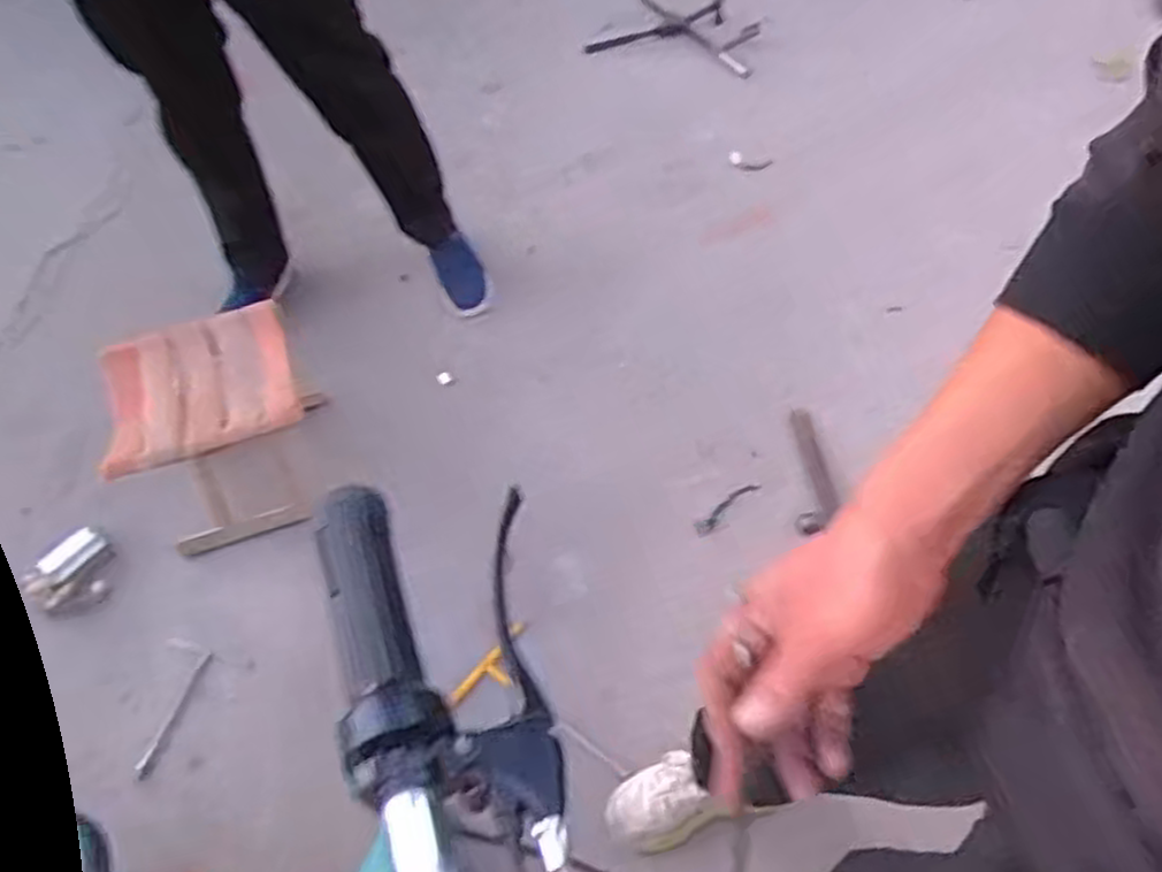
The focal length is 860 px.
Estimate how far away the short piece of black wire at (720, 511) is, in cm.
143.5
